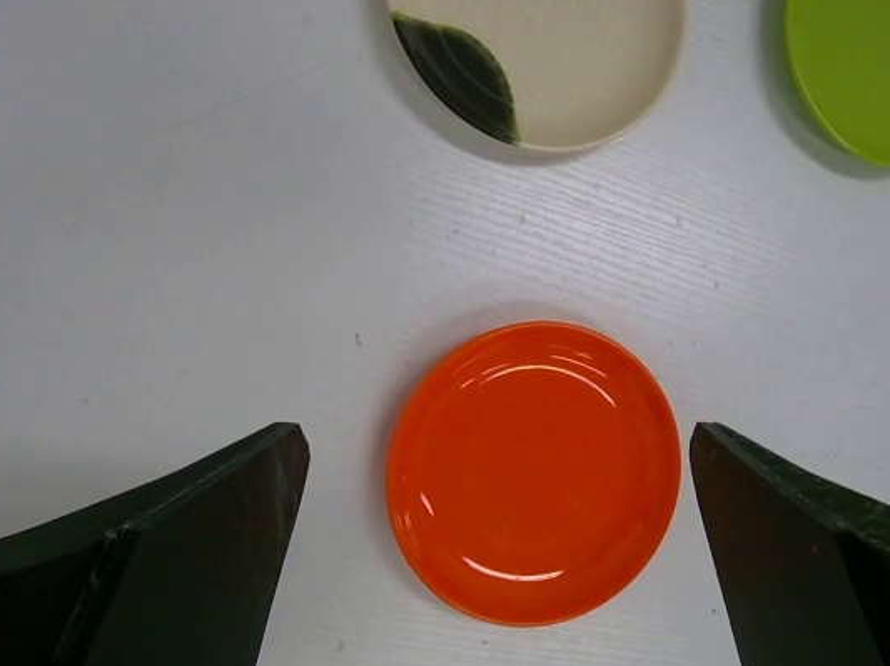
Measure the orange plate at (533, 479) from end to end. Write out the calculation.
Actual span ≈ 14.8 cm
Opposite edges: (465, 611), (602, 337)
Span in pixels = √((602 - 465)² + (611 - 337)²) = 306 px
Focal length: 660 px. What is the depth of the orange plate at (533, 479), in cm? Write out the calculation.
Distance from the camera = focal length × actual span / span in pixels = 660 × 14.8 / 306 = 31.9 cm
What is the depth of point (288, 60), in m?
0.29
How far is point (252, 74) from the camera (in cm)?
28.5
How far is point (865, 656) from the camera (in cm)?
7.8
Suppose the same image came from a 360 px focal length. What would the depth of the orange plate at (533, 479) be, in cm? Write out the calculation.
Distance from the camera = focal length × actual span / span in pixels = 360 × 14.8 / 306 = 17.4 cm
